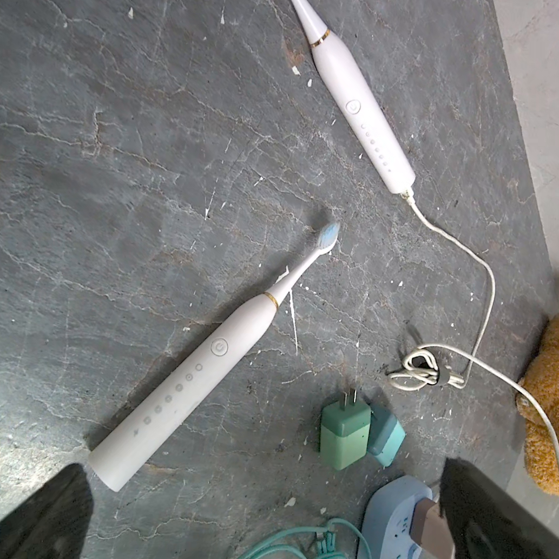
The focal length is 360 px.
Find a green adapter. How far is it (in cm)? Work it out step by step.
Position in the image: (347, 416)
Endpoints: (320, 430), (369, 434)
Size in pixels = √((369 - 320)² + (434 - 430)²) = 49 px
Actual size ≈ 4.4 cm
Distance from the camera = focal length · actual size / size in pixels = 360 · 4.4 / 49 = 32.3 cm
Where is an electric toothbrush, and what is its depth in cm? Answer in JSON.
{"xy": [148, 426], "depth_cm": 19.9}
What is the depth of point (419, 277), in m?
0.386
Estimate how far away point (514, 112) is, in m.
0.463
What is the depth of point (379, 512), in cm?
38.3
